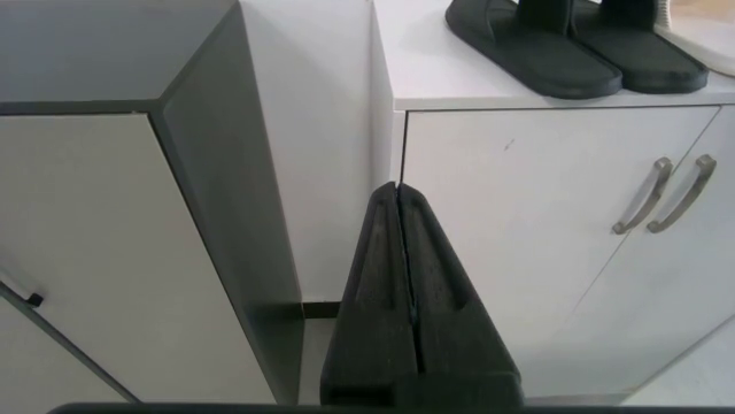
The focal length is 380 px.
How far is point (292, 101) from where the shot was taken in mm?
541

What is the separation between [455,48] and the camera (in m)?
0.31

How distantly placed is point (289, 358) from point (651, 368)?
0.66 metres

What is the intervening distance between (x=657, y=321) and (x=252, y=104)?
637 mm

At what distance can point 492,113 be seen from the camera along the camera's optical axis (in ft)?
0.86

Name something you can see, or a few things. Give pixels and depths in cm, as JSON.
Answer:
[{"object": "handles", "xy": [657, 198], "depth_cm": 32.4}]

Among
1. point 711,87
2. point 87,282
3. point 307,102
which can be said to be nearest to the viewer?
point 711,87

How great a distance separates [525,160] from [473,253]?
120 mm

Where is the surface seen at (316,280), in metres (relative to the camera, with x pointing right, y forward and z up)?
(-0.112, 0.877, -0.152)

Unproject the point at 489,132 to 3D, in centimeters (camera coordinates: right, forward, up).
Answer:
(9.2, 27.5, 6.0)

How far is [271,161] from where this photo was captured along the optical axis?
2.018ft

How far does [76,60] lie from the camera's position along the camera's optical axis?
11.24 inches

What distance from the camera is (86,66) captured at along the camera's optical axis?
0.28 meters

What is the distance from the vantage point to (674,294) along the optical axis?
0.47 meters

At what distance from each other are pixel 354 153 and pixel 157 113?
375 millimetres

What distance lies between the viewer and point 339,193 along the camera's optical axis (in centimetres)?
67.2

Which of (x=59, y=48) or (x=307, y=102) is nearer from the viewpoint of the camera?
(x=59, y=48)

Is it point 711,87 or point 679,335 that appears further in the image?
point 679,335
